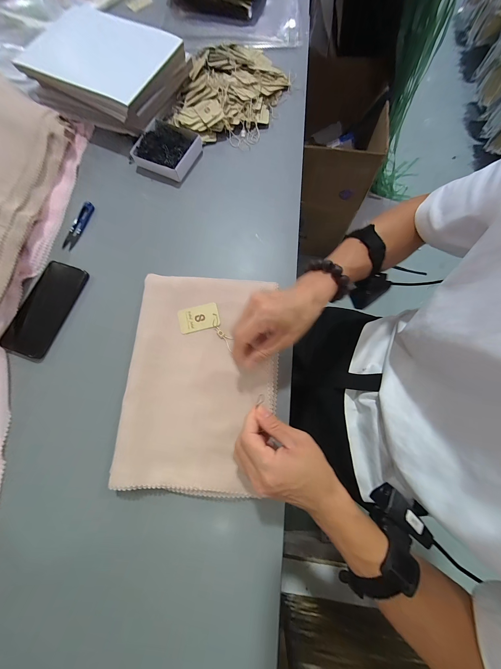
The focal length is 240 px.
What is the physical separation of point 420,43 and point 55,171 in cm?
124.8

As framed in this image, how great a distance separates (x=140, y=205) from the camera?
1.540 ft

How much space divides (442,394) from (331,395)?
175mm

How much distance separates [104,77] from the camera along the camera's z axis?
56.1 centimetres

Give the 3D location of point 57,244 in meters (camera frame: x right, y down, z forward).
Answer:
(-0.358, -0.166, 0.442)

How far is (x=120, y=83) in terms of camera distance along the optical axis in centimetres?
57.0

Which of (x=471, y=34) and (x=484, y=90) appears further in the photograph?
(x=471, y=34)

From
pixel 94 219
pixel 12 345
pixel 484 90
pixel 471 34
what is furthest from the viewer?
pixel 471 34

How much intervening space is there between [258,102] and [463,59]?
2.095 meters

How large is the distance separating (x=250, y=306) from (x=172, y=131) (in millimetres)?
445

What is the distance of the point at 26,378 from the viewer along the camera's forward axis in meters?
0.379

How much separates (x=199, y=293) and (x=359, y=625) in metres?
0.787

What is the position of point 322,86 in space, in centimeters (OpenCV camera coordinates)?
(25.5, -88.1, 85.0)

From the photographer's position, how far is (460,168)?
1349 millimetres

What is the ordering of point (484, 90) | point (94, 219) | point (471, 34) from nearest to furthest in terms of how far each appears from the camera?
point (94, 219) → point (484, 90) → point (471, 34)

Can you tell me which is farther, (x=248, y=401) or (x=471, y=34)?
(x=471, y=34)

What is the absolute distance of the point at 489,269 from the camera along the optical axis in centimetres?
23.7

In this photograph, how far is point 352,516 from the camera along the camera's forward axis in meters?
0.249

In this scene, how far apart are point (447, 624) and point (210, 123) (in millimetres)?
802

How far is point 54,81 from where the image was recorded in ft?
1.487

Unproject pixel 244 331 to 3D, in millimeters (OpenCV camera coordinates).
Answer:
(-7, -4, 286)

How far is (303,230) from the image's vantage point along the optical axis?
103.1cm

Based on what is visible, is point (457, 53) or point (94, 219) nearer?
point (94, 219)
